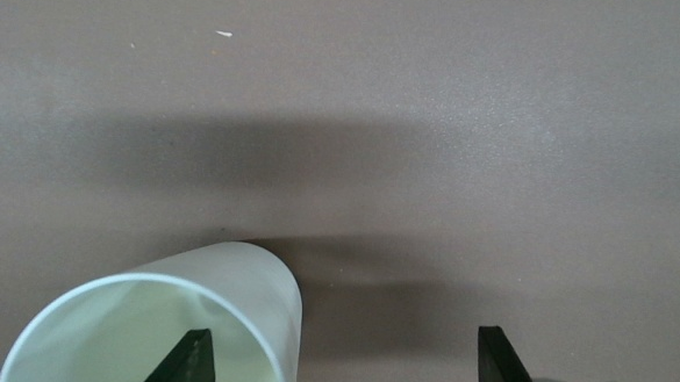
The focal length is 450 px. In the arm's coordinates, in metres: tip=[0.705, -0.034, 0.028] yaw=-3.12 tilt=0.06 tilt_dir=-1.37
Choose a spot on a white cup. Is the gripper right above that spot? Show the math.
White cup: pixel (99, 339)
Spot straight below the gripper: (349, 303)
Error right in the image ≈ -0.080 m
Error up in the image ≈ 0.006 m, ignoring height (the point only appears below the landing spot because of the viewpoint)
Image right, in the arm's axes = (cos(yaw), sin(yaw)) = (cos(-3.12), sin(-3.12)) = (-1.000, -0.022)
Image up, in the arm's axes = (-sin(yaw), cos(yaw)) = (0.022, -1.000)
Move = error right * image right + error up * image up = -0.080 * (-1.000, -0.022) + 0.006 * (0.022, -1.000) = (0.080, -0.004) m
Target = tip + move = (0.705, -0.034) + (0.080, -0.004) = (0.785, -0.038) m
Distance to move = sqrt(0.080^2 + (-0.004)^2) = 0.080 m
Lined up (within 0.02 m)? 0.080 >= 0.02, so no
